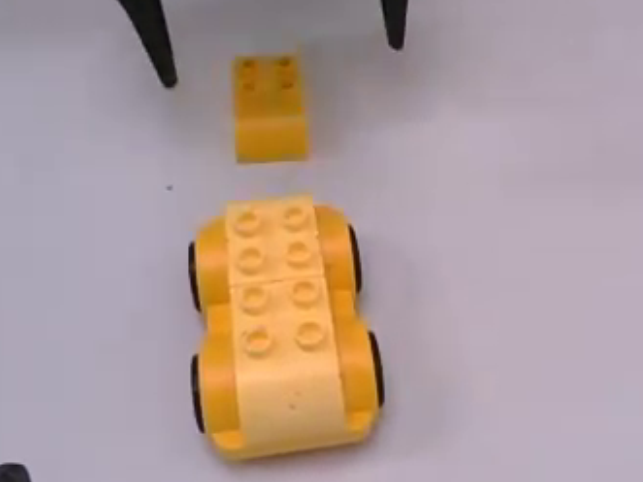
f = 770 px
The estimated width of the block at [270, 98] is 3.0 centimetres.
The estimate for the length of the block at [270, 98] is 4.8 centimetres.
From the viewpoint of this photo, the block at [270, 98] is 33.3 centimetres away.
